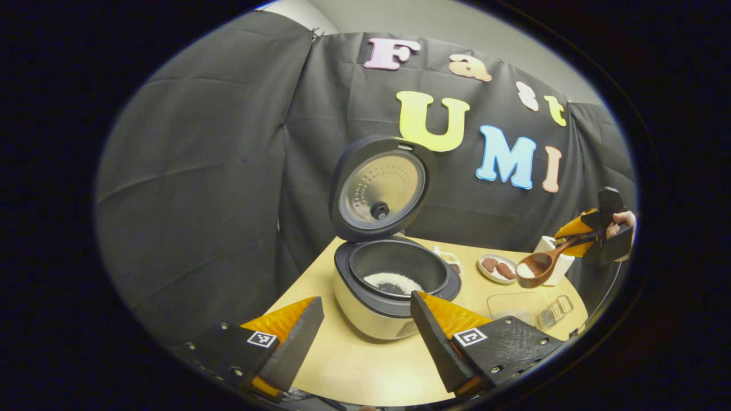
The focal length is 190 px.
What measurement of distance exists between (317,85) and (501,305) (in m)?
1.316

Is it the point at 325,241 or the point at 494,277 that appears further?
the point at 325,241

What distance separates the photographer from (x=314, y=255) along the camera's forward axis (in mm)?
1008

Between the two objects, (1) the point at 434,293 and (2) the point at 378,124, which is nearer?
(1) the point at 434,293

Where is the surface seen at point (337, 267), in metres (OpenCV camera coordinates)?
(-0.057, 0.128, 0.350)

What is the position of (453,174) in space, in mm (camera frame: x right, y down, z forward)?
(411, -197, 780)

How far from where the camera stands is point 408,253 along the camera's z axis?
0.465 metres

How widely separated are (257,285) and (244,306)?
15.2 cm

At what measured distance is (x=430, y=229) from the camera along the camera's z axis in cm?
86.7

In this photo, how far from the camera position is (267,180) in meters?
0.740

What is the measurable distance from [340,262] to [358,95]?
0.854 m

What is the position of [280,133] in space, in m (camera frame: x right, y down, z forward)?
(-0.419, -0.436, 0.748)

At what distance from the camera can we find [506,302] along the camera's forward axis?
0.401m

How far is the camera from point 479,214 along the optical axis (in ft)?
2.617

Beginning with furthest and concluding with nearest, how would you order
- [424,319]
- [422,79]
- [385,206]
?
1. [422,79]
2. [385,206]
3. [424,319]

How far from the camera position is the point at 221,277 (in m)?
0.539

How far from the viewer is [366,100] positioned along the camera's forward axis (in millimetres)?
739

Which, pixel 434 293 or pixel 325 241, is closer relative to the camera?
pixel 434 293

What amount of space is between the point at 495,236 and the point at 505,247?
12.5 centimetres

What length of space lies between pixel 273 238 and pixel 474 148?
3.645 ft

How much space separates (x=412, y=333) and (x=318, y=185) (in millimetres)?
803

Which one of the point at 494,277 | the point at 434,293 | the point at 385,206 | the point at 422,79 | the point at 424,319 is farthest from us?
the point at 422,79

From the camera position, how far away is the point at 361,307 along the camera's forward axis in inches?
10.63
